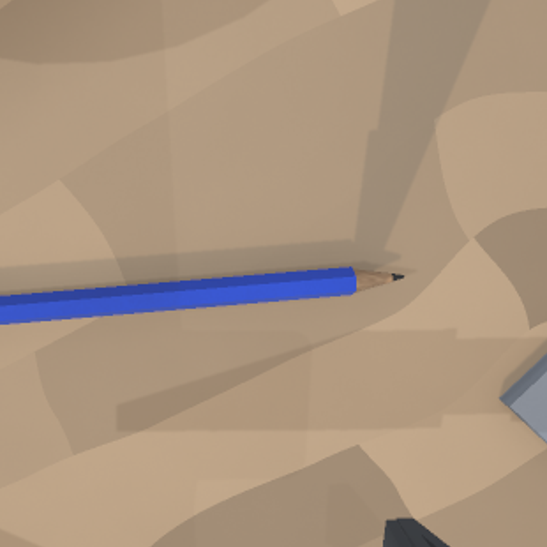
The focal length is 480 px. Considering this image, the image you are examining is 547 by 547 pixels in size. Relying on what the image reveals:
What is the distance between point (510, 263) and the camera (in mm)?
139

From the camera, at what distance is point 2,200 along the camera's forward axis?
0.11 meters

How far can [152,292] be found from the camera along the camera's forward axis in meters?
0.12

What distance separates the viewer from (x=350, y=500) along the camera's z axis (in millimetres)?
145

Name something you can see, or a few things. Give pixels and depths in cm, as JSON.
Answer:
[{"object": "pencil", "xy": [136, 299], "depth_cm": 11.4}]

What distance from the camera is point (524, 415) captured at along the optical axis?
14.4cm
